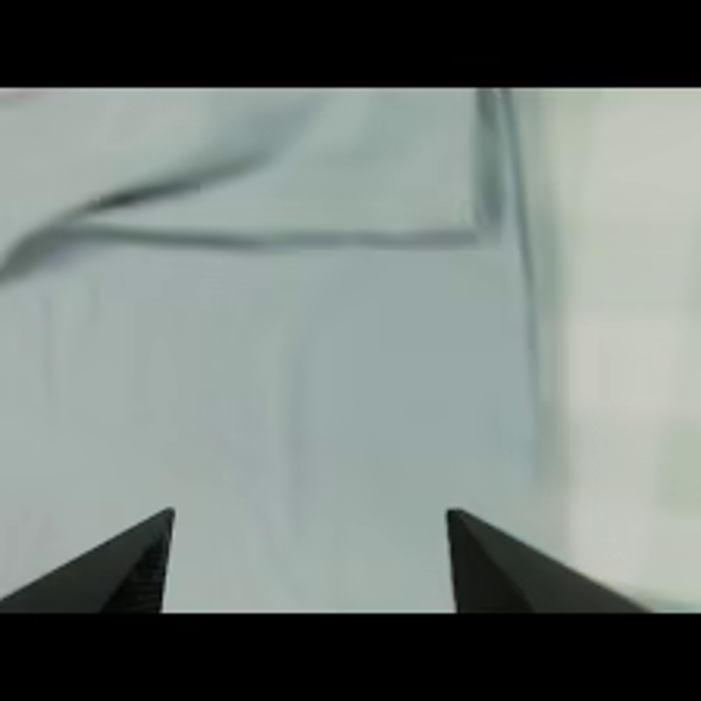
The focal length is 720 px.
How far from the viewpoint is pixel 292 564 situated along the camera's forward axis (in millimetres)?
413

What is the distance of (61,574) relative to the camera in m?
0.148

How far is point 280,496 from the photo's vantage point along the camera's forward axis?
1.318ft

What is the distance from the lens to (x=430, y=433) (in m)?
0.336

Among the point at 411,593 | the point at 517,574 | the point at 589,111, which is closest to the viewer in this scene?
the point at 517,574

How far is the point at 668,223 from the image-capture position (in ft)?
0.844

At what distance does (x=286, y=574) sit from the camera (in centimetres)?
41.7

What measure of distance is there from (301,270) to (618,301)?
146 mm

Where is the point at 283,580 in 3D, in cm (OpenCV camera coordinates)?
(-1.2, 11.2, 42.1)

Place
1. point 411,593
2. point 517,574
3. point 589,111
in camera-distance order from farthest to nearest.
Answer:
point 411,593
point 589,111
point 517,574

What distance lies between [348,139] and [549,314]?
0.116m

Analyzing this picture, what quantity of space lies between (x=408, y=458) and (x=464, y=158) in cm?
14.0

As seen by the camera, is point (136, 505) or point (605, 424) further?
point (136, 505)

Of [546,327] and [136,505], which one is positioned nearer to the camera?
[546,327]

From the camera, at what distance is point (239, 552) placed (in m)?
0.436

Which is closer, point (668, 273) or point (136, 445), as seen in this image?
point (668, 273)

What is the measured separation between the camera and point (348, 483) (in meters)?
0.372

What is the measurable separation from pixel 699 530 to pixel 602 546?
0.125 feet

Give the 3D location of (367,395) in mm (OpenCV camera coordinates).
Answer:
(31, 3, 350)

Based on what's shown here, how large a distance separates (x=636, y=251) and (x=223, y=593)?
0.315 m

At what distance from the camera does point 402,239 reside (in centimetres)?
31.7

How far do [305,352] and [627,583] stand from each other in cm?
18.0

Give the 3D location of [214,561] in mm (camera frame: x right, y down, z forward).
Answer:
(-56, 108, 450)
